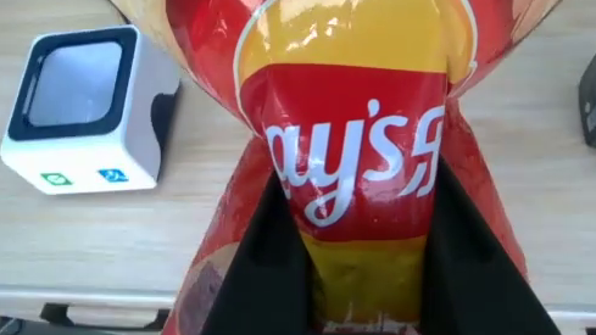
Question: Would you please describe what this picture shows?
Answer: A gripper with dark fingers holds a shiny snack bag above a light wooden surface, with a white boxy device on one side and part of a dark object on the other.

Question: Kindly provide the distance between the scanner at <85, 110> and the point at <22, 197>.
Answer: around 0.109 metres

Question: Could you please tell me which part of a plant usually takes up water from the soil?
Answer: The roots usually take up water from the soil.

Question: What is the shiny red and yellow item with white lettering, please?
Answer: A bag of Lay's chips.

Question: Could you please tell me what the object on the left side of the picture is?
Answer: It is a white, box-shaped device with a dark-framed square window, which looks like a payment code scanner.

